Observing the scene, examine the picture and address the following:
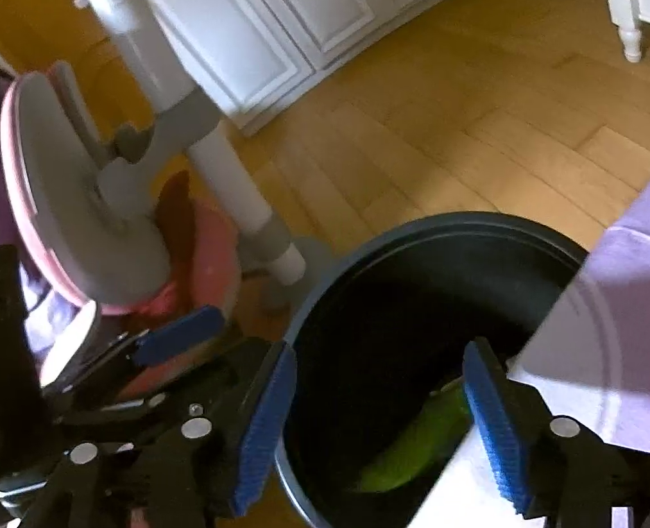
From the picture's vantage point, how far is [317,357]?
1.099ft

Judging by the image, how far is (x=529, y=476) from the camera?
0.062 metres

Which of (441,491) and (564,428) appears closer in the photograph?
(564,428)

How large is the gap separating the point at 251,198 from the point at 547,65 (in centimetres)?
98.6

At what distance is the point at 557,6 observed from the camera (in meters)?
1.109

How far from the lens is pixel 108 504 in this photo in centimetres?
6.0

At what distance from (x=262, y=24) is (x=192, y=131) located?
121.6 cm

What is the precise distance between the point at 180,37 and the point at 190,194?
1.087m

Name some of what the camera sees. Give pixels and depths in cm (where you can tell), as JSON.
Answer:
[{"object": "green wrapper", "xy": [418, 445]}, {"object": "pink-grey chair", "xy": [71, 188], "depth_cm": 44.2}]

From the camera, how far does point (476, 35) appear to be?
1271 mm

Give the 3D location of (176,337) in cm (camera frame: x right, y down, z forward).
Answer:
(-8.5, 4.1, 21.4)

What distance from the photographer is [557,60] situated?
37.78 inches

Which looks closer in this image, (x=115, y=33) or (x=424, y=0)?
(x=115, y=33)

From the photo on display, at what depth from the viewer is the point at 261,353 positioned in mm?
148

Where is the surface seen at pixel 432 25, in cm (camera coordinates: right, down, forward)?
(44.8, -105.6, 148.7)

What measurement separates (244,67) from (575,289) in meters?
1.766

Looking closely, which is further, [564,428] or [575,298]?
[575,298]

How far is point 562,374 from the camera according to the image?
11.3 centimetres
